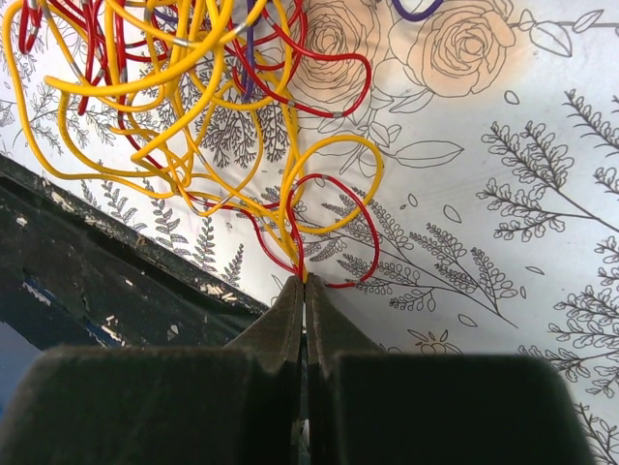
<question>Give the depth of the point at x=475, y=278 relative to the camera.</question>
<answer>12.2 centimetres</answer>
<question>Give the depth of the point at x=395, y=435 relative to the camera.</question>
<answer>3.0 centimetres</answer>
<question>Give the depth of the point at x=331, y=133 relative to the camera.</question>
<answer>13.2 centimetres</answer>
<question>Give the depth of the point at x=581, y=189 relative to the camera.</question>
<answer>10.3 centimetres</answer>
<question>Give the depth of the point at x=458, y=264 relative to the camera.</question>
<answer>12.4 centimetres</answer>
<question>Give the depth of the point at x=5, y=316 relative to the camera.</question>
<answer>30.6 centimetres</answer>
